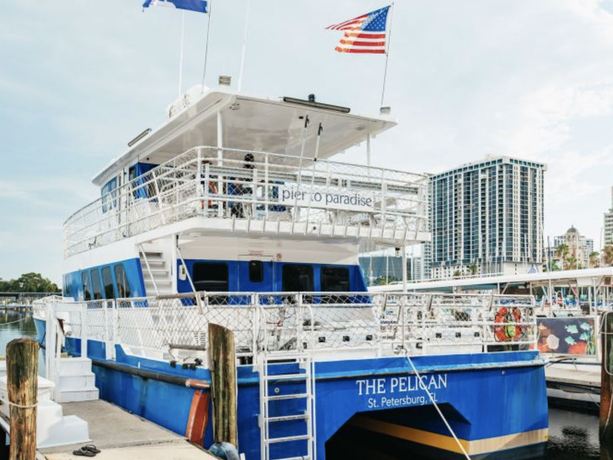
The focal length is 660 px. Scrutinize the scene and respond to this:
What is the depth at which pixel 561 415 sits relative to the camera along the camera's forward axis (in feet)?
54.6

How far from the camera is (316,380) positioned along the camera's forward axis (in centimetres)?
848

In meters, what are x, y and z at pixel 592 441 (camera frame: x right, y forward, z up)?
(6.02, 14.07, -4.46)

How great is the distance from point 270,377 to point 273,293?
1.03 m

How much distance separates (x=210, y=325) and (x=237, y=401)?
106 cm

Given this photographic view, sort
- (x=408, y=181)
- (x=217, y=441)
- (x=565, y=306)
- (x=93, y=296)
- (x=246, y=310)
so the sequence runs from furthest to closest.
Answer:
(x=565, y=306)
(x=93, y=296)
(x=408, y=181)
(x=246, y=310)
(x=217, y=441)

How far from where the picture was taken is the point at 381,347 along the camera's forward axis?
9.55 m

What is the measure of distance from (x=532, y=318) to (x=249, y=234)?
4.83 m

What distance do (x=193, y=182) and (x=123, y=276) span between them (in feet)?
10.1

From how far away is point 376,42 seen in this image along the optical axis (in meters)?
13.2

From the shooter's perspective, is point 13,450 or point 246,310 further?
point 246,310

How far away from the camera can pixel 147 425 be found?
27.5ft

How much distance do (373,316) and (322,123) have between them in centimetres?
381

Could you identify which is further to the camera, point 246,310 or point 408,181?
point 408,181

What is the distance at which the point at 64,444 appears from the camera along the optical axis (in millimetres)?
7316

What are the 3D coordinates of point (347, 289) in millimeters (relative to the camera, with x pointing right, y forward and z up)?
(803, 13063, -1184)

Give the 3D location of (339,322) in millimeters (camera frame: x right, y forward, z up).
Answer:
(512, 10131, -1422)

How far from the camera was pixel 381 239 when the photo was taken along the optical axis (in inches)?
478

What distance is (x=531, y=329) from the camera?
1096cm

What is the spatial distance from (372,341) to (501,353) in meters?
2.09

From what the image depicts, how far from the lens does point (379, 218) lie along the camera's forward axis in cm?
1268

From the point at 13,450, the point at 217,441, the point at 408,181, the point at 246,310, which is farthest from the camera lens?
the point at 408,181

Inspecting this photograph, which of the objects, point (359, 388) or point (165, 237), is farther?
point (165, 237)
